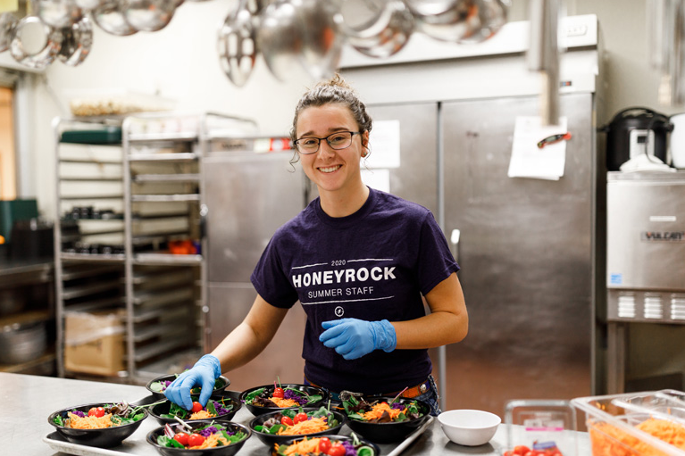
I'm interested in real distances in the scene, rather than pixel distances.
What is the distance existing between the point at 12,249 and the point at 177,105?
1661 mm

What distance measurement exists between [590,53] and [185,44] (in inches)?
117

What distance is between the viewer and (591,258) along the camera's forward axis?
10.6 feet

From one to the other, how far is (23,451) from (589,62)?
3072 millimetres

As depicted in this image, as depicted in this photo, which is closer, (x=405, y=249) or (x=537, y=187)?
(x=405, y=249)

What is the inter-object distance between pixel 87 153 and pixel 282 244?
12.4 ft

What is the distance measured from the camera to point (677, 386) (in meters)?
3.68

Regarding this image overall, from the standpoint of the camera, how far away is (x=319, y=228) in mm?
1976

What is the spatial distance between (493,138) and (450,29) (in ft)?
7.85

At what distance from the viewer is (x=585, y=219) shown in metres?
3.24

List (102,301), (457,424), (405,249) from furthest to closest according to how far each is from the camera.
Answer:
(102,301)
(405,249)
(457,424)

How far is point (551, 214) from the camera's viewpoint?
3290 mm

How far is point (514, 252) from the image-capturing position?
336 centimetres

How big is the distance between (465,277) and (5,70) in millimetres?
4012

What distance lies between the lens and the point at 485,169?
3400 mm

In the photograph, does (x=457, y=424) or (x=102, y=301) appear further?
(x=102, y=301)

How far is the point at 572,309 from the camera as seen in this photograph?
3.28m

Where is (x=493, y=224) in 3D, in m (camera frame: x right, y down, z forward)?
(0.80, -0.02, 3.39)

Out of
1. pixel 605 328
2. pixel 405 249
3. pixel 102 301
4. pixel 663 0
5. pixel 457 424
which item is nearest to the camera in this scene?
pixel 663 0

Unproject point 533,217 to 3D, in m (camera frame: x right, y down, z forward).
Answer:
(0.99, -0.06, 3.32)

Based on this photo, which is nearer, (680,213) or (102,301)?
(680,213)

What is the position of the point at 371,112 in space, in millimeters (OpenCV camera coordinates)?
(167, -655, 3603)

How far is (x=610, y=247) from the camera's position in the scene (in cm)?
320
